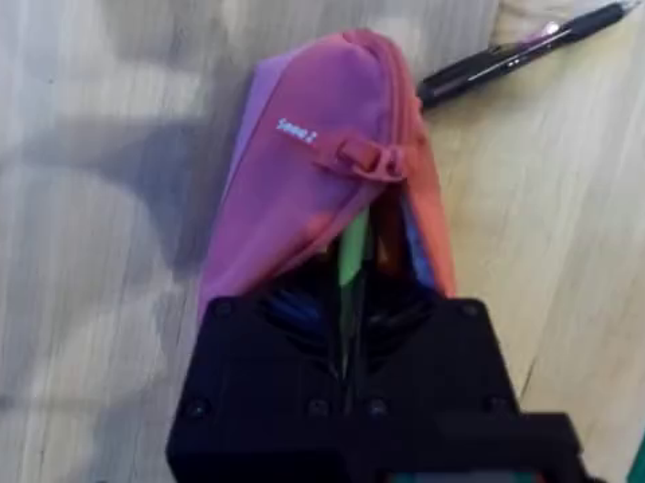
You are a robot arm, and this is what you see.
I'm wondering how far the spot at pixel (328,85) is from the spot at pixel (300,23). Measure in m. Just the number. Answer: 0.056
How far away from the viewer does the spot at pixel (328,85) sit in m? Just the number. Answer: 0.199
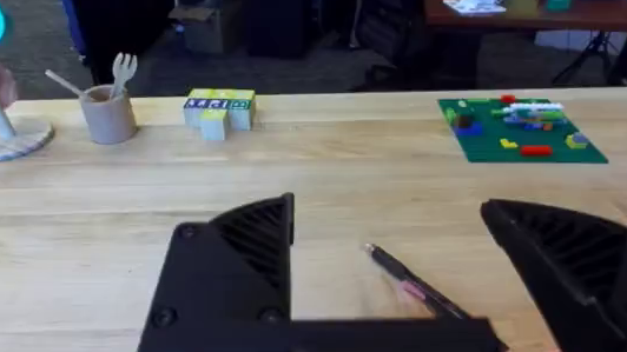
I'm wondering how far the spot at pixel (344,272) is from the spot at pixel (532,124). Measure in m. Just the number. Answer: 0.349
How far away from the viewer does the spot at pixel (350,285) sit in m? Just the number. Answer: 0.369
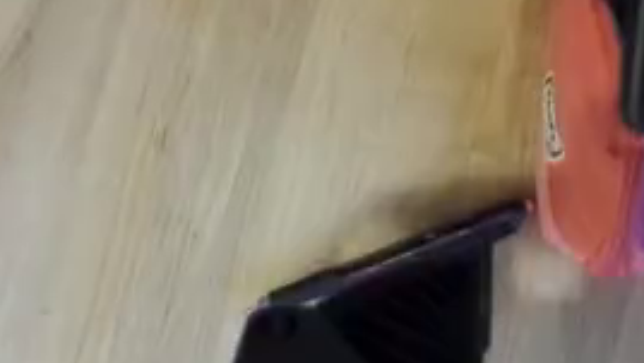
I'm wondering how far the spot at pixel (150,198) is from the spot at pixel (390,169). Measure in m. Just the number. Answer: 0.119
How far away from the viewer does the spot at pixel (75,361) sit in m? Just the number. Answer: 0.451
